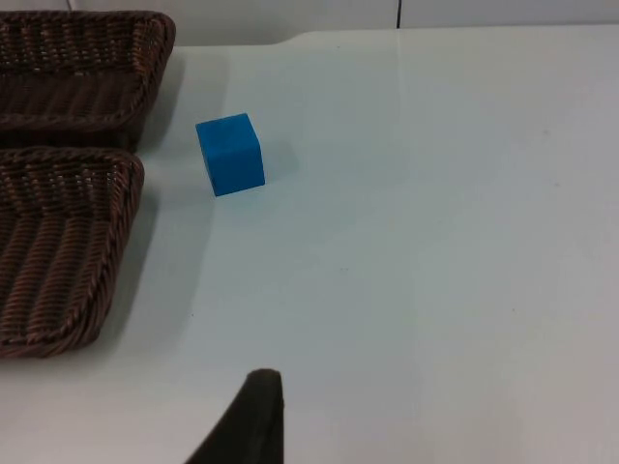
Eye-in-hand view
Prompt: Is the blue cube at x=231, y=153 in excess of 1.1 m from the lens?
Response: No.

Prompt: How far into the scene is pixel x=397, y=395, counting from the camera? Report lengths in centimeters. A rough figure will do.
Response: ~41 cm.

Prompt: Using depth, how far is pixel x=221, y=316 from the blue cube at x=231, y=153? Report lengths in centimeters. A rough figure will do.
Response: ~15 cm.

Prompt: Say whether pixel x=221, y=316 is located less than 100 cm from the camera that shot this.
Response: Yes.

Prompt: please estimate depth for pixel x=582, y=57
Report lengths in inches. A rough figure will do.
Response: ~26 in.

